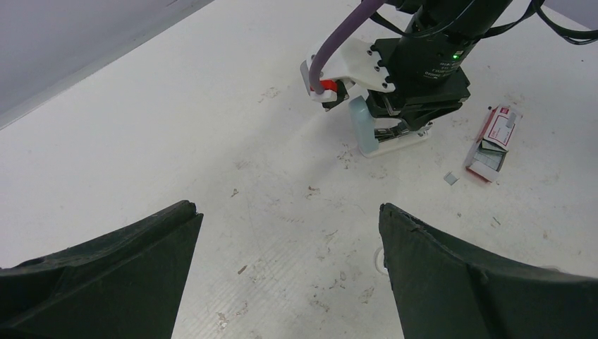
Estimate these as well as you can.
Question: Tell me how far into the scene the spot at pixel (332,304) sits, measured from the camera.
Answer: The distance from the camera to the spot at pixel (332,304) is 13.0 inches.

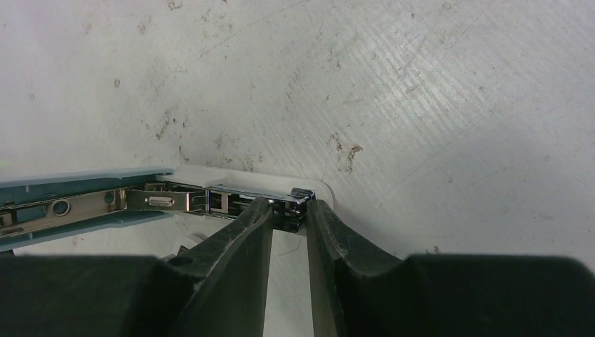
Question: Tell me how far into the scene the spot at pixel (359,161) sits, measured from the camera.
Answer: The distance from the camera to the spot at pixel (359,161) is 6.0 inches.

